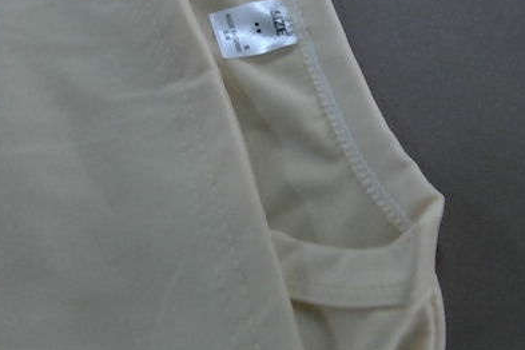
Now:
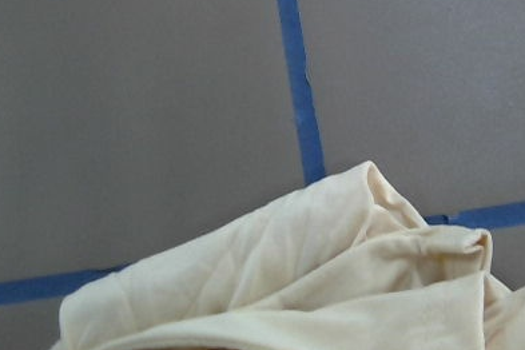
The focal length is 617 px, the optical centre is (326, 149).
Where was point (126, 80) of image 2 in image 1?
out of view
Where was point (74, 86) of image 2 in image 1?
out of view
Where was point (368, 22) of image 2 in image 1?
out of view
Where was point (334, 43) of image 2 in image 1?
out of view
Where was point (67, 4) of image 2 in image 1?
out of view
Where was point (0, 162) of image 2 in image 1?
out of view
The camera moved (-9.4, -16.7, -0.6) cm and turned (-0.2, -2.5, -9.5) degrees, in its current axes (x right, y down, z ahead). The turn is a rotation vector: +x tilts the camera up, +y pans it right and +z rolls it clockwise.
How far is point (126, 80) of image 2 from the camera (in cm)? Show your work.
Match in image 1: out of view, so can't triangulate
Depth: about 30.6 cm
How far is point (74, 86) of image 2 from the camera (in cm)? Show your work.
Match in image 1: out of view, so can't triangulate
Depth: about 30.7 cm
